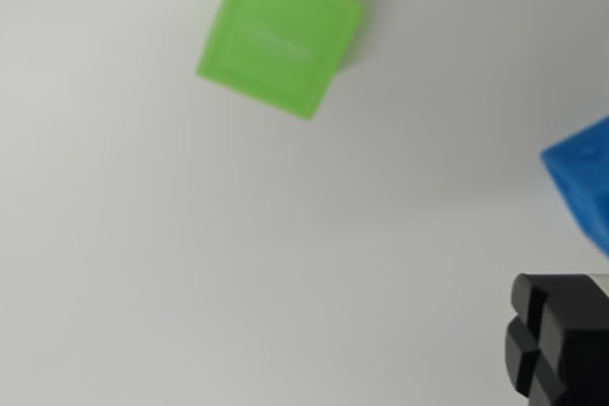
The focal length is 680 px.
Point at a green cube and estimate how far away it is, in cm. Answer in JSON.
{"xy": [285, 26], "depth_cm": 27.5}
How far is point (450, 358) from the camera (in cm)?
37.6
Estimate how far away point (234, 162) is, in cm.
34.5
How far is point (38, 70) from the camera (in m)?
0.333
